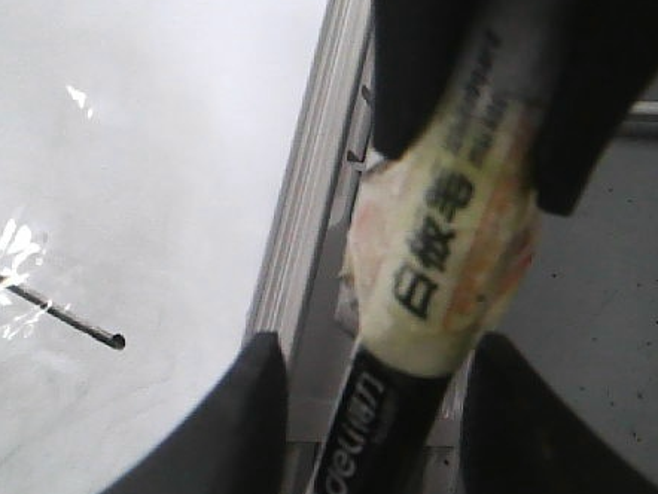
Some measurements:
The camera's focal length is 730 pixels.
true distance the spot at (x=98, y=46) to the spot at (x=553, y=270) (centimeters) = 92.4
the spot at (x=559, y=451)-the spot at (x=90, y=45) closer to camera = spot at (x=559, y=451)
direct distance the spot at (x=559, y=451)–the spot at (x=637, y=281) (centimeters) = 102.1
the spot at (x=98, y=46) depth (centimeters) = 23.8
depth to the spot at (x=567, y=84) (centimeters) = 7.7
